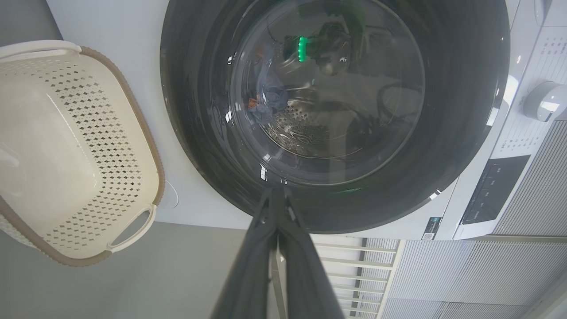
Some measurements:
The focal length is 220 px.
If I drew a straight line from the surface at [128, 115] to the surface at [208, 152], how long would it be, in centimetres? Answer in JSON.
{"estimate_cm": 16.5}

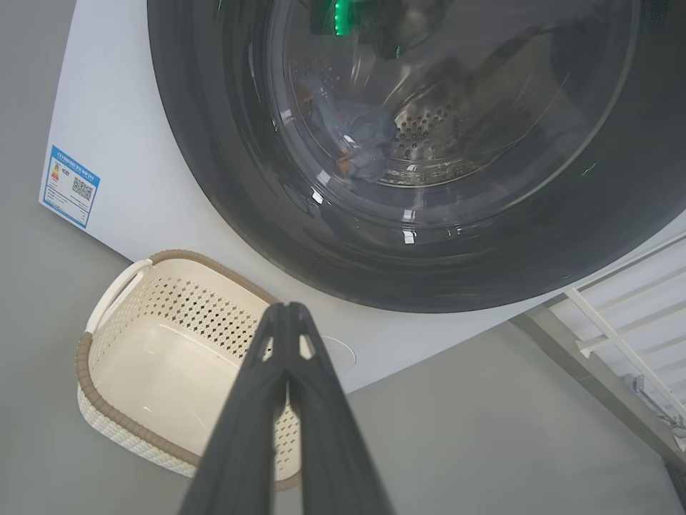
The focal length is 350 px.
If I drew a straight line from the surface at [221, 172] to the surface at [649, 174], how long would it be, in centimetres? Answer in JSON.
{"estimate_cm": 36.4}

